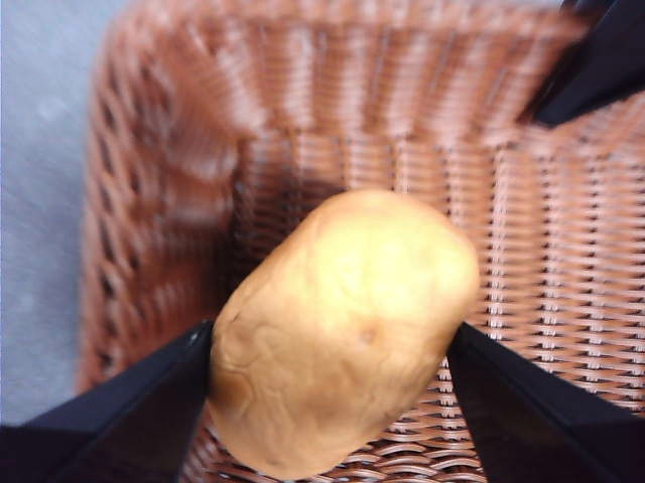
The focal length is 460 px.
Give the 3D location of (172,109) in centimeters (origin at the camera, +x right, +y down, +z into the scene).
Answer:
(-6.2, -5.3, 18.1)

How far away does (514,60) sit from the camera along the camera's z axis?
6.97 inches

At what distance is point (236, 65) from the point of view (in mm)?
191

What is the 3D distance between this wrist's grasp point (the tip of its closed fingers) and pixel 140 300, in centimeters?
7.3

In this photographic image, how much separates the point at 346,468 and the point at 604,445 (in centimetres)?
16.2

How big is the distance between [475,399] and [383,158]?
0.414ft

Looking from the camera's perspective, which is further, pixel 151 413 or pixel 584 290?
pixel 584 290

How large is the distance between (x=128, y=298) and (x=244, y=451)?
7.0cm

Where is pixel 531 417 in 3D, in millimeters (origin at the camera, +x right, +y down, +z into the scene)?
(38, 33, 87)

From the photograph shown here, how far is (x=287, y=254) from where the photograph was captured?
0.114 meters

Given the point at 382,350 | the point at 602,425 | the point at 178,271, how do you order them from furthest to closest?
the point at 178,271, the point at 382,350, the point at 602,425

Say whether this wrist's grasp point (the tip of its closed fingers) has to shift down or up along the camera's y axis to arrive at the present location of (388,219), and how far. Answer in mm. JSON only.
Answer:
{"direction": "up", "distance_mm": 33}

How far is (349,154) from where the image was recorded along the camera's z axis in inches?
8.26

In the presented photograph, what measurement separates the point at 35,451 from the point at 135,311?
0.323ft

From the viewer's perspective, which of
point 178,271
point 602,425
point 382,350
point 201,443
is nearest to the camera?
point 602,425

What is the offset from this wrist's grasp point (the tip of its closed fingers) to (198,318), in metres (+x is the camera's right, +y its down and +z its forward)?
(-0.058, 0.006, 0.068)

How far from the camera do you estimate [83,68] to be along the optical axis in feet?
0.933

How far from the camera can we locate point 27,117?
0.277m

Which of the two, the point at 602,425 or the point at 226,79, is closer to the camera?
the point at 602,425

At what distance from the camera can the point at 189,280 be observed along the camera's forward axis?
0.195 meters

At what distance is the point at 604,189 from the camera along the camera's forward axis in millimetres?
214

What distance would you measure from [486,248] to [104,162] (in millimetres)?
161

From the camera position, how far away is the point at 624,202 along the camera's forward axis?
0.701 feet

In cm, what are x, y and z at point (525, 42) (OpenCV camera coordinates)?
(7.1, -7.3, 16.7)

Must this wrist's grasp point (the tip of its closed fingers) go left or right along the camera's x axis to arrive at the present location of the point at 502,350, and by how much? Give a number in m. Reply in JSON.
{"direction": "right", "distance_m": 0.040}

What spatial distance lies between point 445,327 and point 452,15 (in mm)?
114

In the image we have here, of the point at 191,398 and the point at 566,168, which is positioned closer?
the point at 191,398
